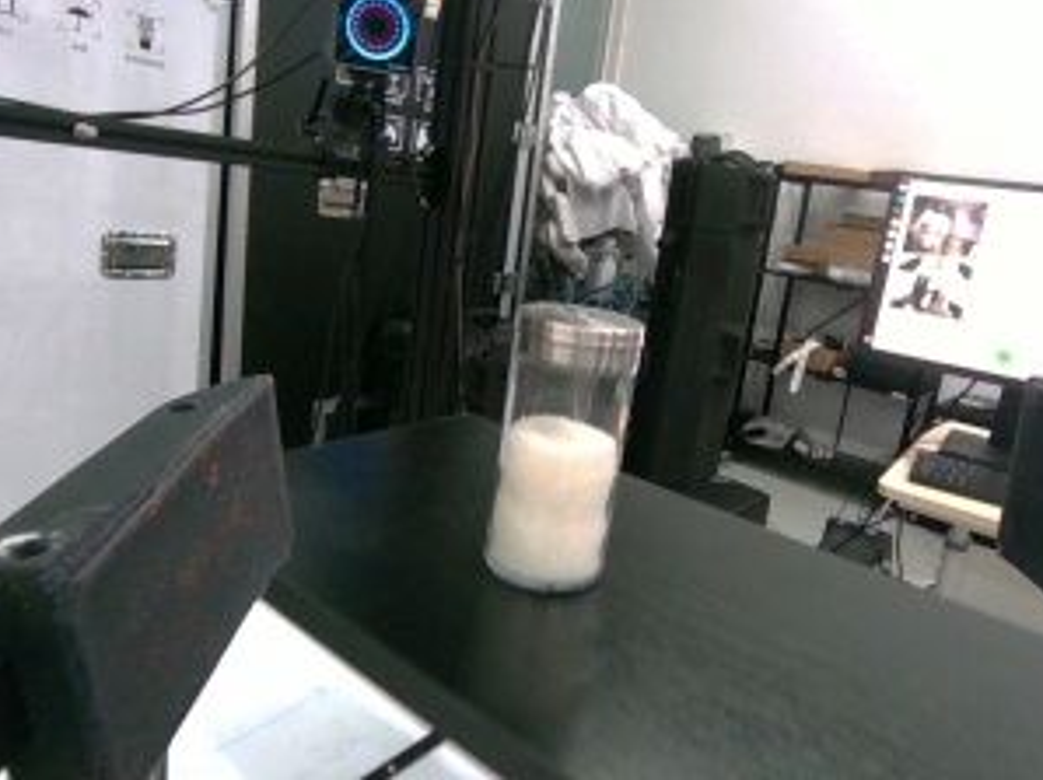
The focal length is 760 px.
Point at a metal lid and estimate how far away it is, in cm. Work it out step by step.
Position in the image: (579, 337)
Opposite edges: (520, 330), (638, 347)
Span in pixels = √((638 - 520)² + (347 - 330)²) = 119 px
Real span ≈ 4.2 cm
Depth = focal length · real span / span in pixels = 760 · 4.2 / 119 = 26.8 cm
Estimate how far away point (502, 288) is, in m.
2.57
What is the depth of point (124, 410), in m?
1.78
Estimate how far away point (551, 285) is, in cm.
279.6
